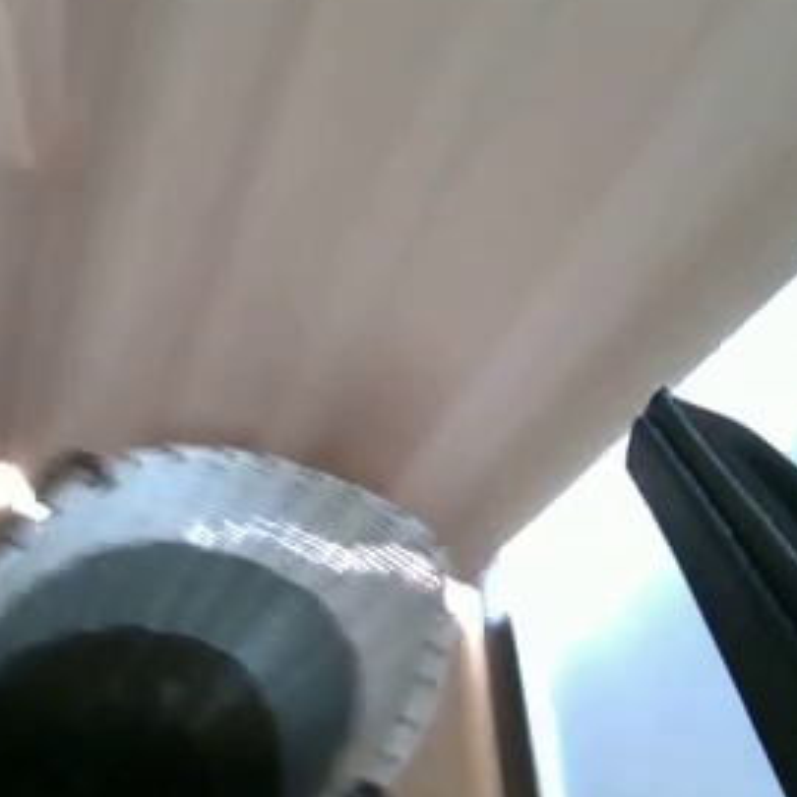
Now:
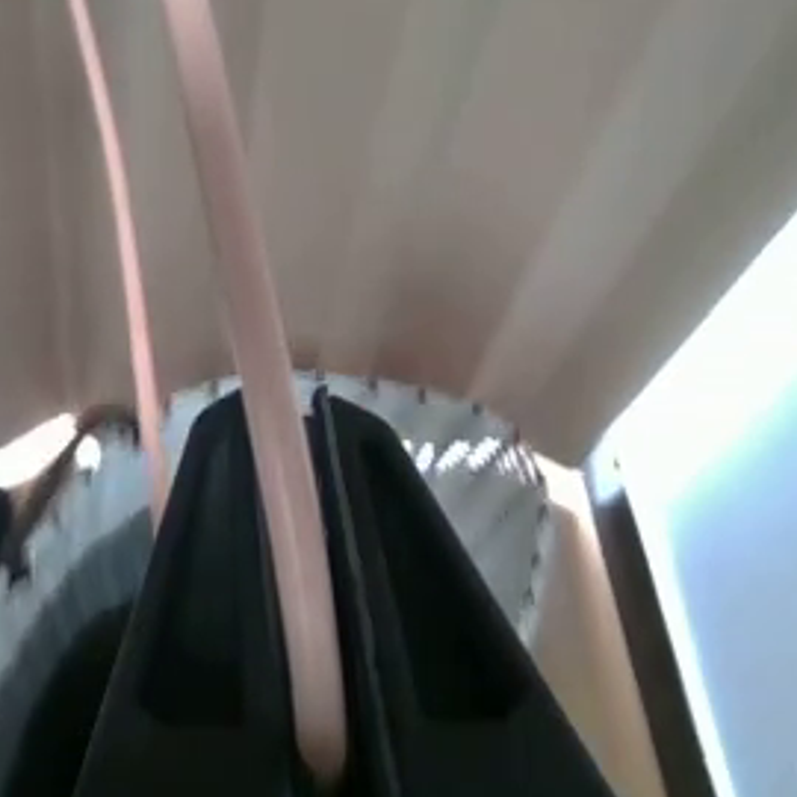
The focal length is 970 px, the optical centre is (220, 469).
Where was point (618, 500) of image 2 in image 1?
[503, 624]
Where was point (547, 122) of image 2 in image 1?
[491, 272]
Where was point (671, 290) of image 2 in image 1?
[575, 436]
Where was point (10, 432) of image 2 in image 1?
out of view
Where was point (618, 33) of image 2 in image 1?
[560, 209]
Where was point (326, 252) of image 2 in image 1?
[281, 350]
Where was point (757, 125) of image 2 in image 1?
[663, 307]
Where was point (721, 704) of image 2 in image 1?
out of view
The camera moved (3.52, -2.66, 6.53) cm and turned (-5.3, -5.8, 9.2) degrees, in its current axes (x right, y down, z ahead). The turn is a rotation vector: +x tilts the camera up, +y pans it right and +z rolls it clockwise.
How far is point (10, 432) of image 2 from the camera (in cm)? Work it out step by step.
In image 1: out of view, so can't triangulate
Estimated depth ≈ 110.6 cm
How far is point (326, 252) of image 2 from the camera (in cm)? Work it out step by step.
In image 1: (281, 350)
Lens distortion: small
Corrected for the turn = (281, 350) rotated by (5.3, 5.8, -9.2) degrees = (354, 240)
Parallax in x = 354 − 326 = 28 px
Pixels from centre = 354 − 220 = 134 px
Depth = (focal length × move right − pixels from centre × move ahead) / parallax = (970 × 3.52 − 134 × 6.53) / 28 = (3414.4 − 875.02) / 28 = 2539.38 / 28 = 90.7 cm
